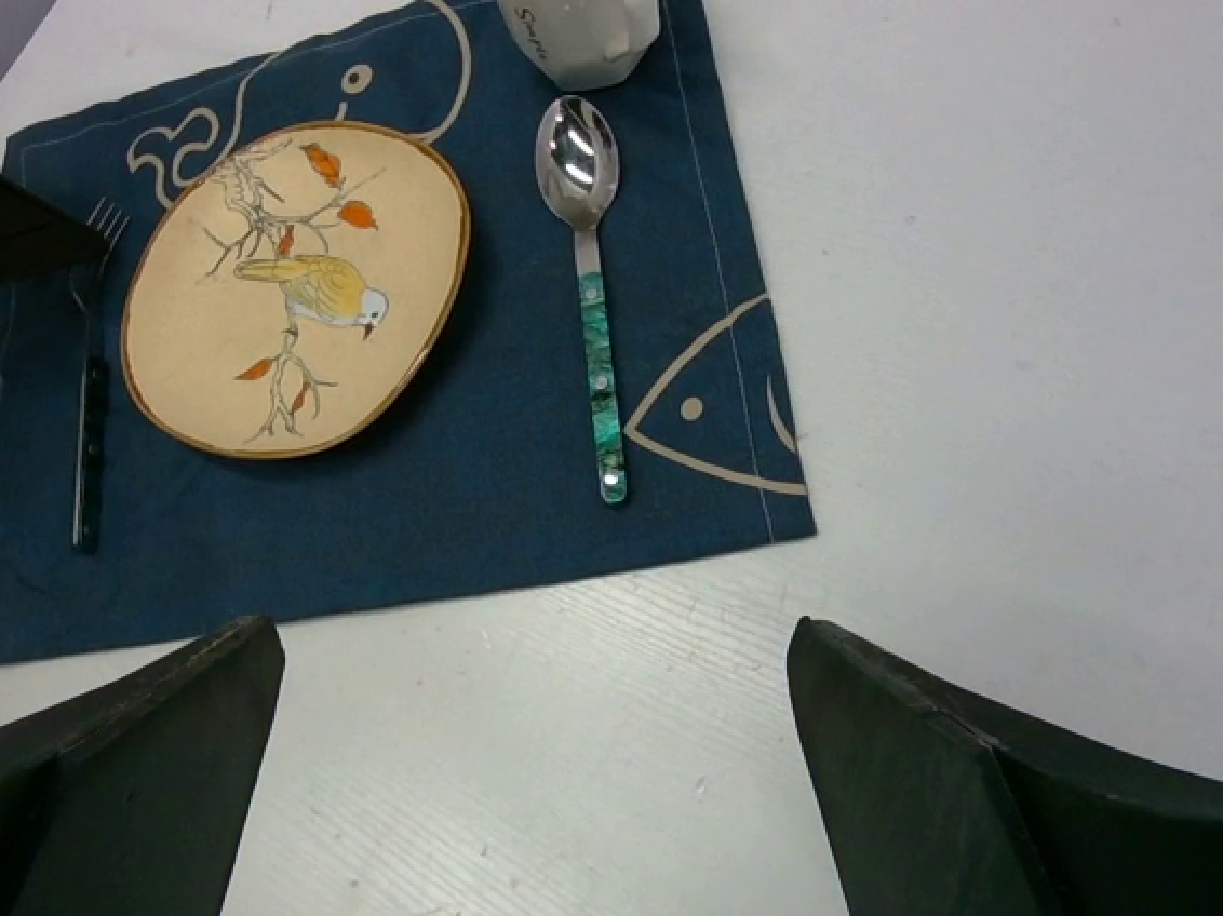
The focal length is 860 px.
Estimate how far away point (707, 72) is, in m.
0.43
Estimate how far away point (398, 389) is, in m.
0.40
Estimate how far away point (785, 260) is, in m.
0.39
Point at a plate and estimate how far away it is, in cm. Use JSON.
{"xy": [301, 284], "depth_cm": 45.2}
